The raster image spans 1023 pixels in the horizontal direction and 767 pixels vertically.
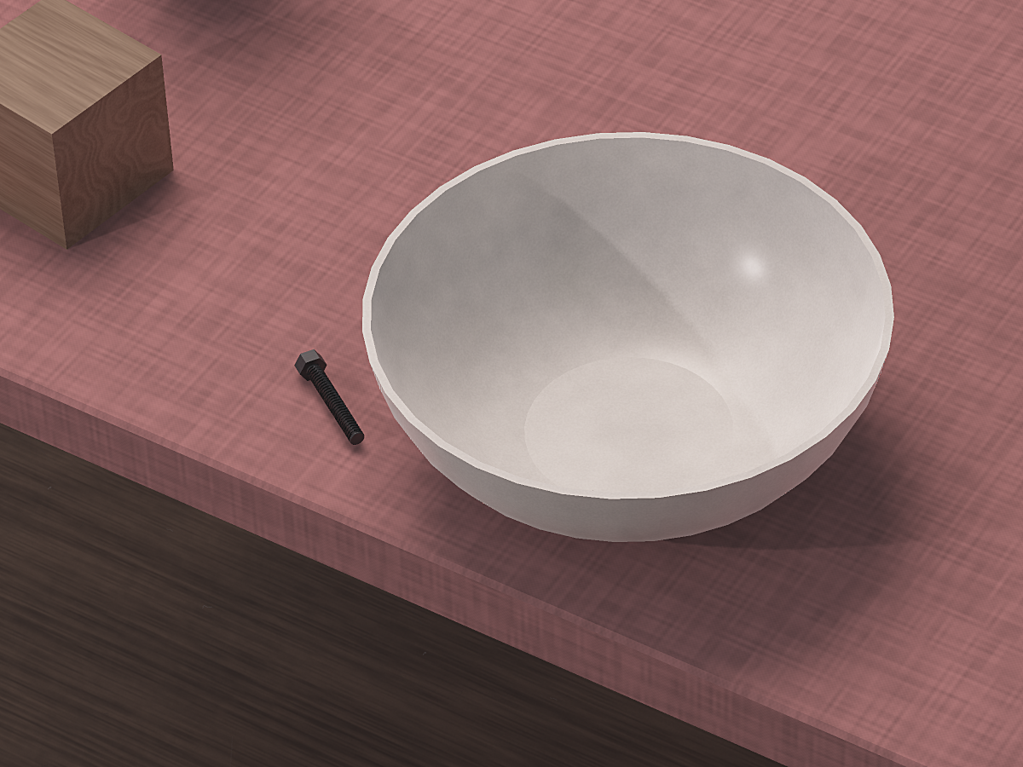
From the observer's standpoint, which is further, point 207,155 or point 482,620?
point 207,155

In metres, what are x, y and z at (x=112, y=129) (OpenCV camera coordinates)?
(-0.148, -0.095, 1.684)

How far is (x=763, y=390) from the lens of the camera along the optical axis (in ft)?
5.324

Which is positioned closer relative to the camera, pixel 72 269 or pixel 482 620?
pixel 482 620

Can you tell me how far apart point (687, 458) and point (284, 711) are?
2.810 feet

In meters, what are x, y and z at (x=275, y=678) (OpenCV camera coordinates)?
(-0.127, 0.159, 2.444)

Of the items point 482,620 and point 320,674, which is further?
point 320,674

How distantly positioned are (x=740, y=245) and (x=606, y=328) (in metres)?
0.057

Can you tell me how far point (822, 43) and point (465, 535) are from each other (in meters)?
0.295

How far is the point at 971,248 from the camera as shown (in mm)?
1683

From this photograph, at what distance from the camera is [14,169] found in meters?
1.689

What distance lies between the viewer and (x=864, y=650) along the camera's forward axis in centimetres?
154.2

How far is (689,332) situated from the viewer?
1.645 metres

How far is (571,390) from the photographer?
1630 mm

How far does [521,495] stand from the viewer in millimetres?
1519

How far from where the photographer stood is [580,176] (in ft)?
5.390

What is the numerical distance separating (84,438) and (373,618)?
0.836 m
